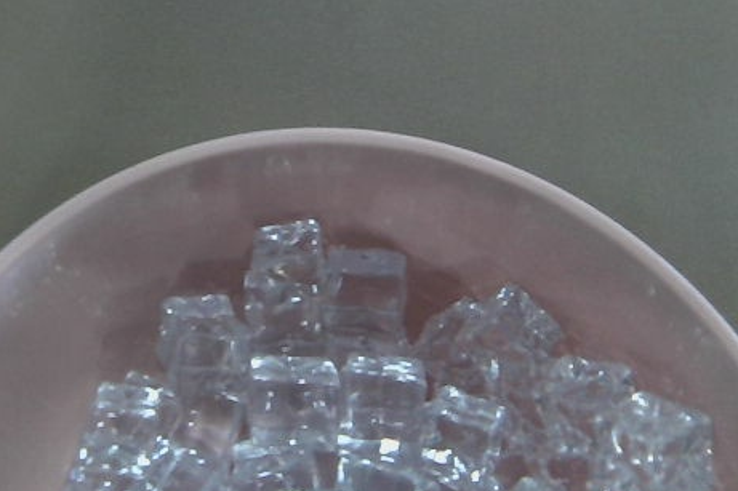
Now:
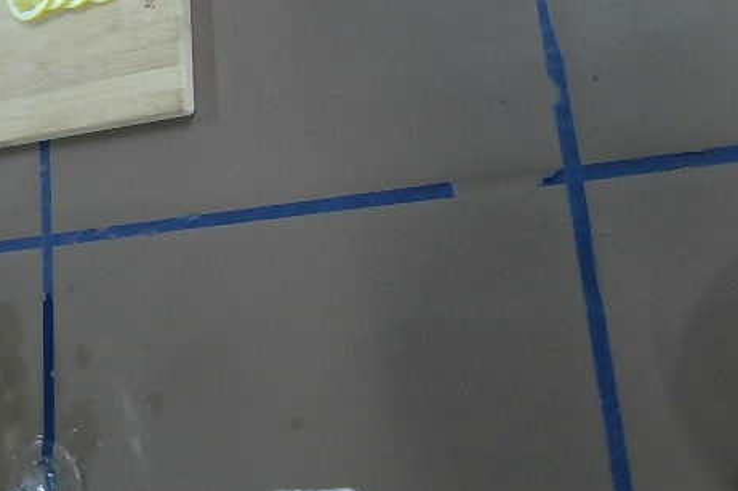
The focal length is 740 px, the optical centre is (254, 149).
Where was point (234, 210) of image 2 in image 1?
out of view
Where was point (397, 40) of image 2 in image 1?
out of view
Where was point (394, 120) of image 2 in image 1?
out of view
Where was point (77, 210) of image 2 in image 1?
out of view
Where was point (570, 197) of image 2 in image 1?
out of view
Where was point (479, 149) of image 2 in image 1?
out of view
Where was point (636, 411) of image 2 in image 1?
out of view
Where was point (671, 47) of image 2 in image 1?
out of view
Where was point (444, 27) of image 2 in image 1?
out of view
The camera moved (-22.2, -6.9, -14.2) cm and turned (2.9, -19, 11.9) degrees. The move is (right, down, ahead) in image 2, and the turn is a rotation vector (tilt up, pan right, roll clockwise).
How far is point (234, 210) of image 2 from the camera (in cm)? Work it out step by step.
In image 1: out of view, so can't triangulate
Depth by eye ≈ 53.5 cm
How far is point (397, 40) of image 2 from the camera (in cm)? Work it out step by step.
In image 1: out of view, so can't triangulate
Depth by eye ≈ 50.7 cm
